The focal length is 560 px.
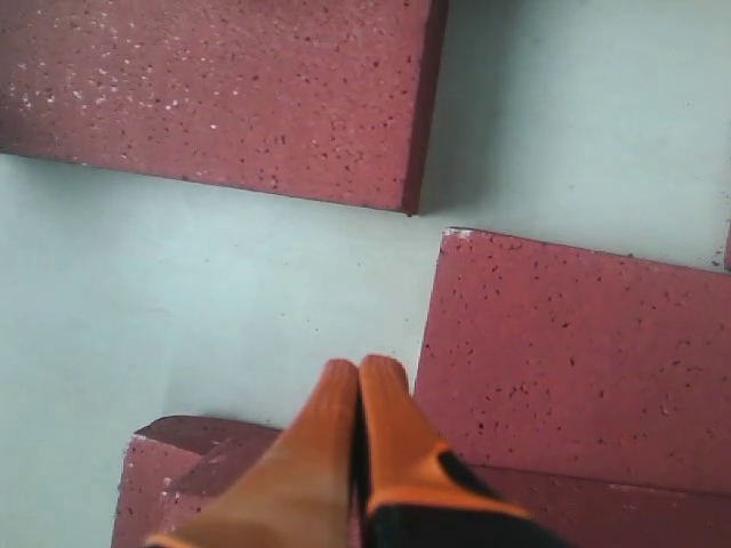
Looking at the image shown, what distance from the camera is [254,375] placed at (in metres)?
0.30

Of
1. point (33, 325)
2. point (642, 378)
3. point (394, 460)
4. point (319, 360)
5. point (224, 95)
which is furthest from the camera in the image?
point (33, 325)

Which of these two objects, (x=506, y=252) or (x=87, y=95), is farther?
(x=87, y=95)

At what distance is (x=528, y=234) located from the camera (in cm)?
25.9

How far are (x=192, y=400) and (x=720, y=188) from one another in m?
0.27

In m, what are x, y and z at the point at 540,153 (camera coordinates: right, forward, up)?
(0.080, 0.256, 0.043)

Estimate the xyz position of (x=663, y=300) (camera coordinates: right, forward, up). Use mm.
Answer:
(106, 202, -18)

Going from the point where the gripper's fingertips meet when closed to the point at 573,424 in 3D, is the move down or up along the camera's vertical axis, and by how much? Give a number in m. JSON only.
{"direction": "down", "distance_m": 0.033}

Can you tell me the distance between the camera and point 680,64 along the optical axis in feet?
0.79

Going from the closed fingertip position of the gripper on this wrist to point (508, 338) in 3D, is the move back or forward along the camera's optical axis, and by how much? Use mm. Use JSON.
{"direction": "forward", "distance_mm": 96}

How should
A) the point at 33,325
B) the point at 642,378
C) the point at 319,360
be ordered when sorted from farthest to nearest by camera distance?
the point at 33,325
the point at 319,360
the point at 642,378

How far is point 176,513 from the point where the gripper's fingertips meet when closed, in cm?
11.4

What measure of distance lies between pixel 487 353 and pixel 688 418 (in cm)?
7.2

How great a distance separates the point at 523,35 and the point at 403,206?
10.1 centimetres

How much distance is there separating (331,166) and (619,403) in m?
0.14

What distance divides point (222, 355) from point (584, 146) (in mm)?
207

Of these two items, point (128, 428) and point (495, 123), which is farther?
point (128, 428)

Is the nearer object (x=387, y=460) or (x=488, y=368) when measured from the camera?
(x=387, y=460)

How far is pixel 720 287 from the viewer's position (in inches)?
7.74

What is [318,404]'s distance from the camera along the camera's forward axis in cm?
9.4

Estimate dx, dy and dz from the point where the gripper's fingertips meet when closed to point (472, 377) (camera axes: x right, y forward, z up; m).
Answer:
(0.043, 0.100, -0.018)

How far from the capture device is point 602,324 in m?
0.21

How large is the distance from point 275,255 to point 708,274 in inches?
7.48

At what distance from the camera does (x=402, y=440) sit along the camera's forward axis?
8.4 cm

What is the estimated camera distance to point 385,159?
0.23 m

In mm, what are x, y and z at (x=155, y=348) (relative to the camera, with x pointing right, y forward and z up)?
(-114, 310, -55)

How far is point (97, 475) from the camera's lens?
0.32 meters
